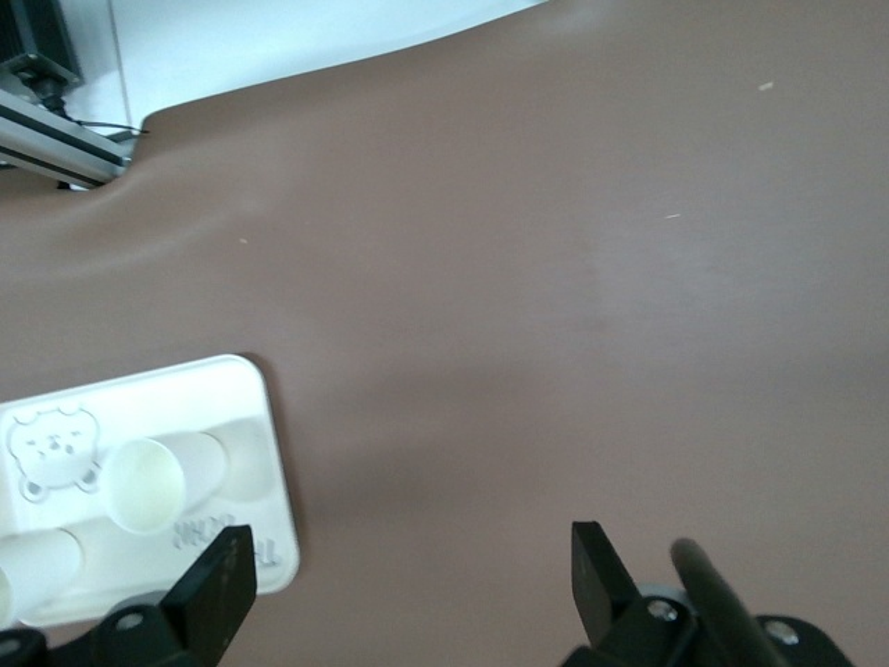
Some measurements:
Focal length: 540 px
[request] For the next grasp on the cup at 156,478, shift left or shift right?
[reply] left
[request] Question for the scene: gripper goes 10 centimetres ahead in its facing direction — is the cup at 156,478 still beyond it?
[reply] yes
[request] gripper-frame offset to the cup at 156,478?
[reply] 22.8 centimetres to the left, 9.0 centimetres down, 27.1 centimetres forward
